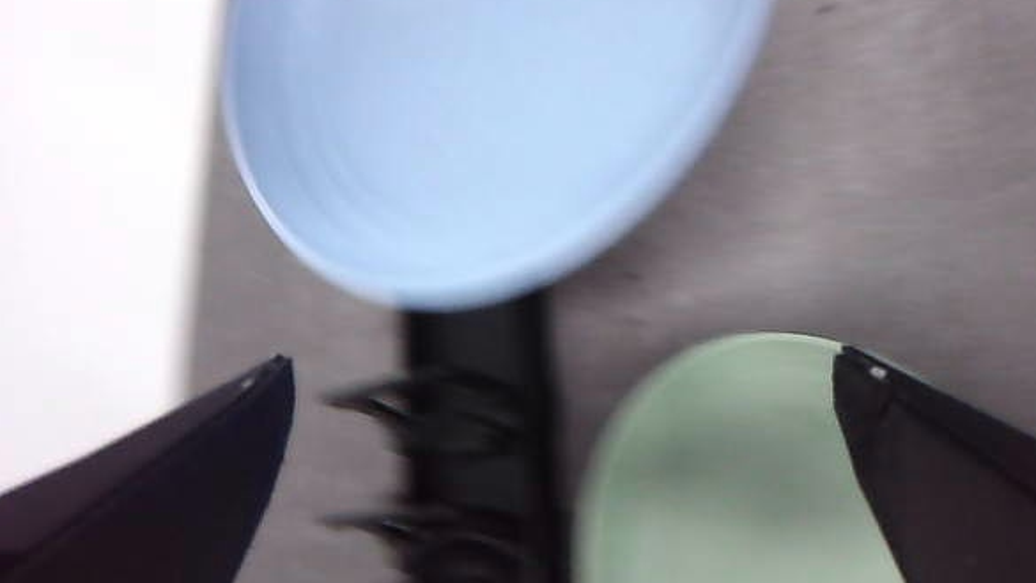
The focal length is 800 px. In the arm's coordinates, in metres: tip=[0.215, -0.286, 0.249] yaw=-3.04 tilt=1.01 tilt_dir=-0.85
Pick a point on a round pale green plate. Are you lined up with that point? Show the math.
Round pale green plate: pixel (726, 525)
Where the gripper would land, going straight down: (1014, 478)
Gap right in the image ≈ -0.120 m
Gap up in the image ≈ -0.013 m
Image right, in the arm's axes = (cos(yaw), sin(yaw)) = (cos(-3.04), sin(-3.04)) = (-0.995, -0.101)
Image up, in the arm's axes = (-sin(yaw), cos(yaw)) = (0.101, -0.995)
Move = gap right · image right + gap up · image up = -0.120 · (-0.995, -0.101) + (-0.013) · (0.101, -0.995) = (0.118, 0.025) m
Target = tip + move = (0.215, -0.286) + (0.118, 0.025) = (0.333, -0.261) m
Length of the move = √(0.118² + 0.025²) = 0.121 m
Lined up (within 0.02 m)? 0.121 ≥ 0.02, so no
